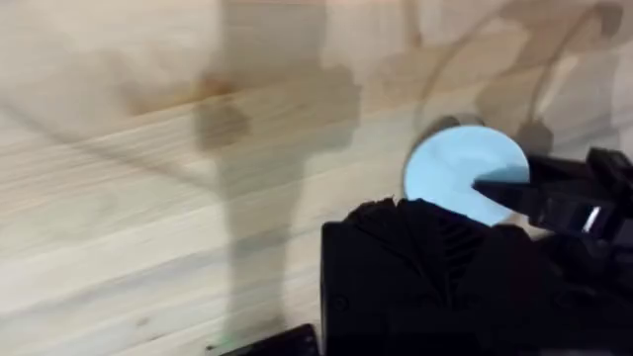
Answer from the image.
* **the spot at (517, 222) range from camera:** 47.1 cm
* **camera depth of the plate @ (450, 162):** 35.8 cm
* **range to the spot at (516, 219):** 46.6 cm
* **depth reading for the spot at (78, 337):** 34.4 cm
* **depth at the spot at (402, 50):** 30.2 cm
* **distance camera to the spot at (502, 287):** 13.2 cm
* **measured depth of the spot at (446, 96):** 34.0 cm
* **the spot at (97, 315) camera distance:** 33.8 cm
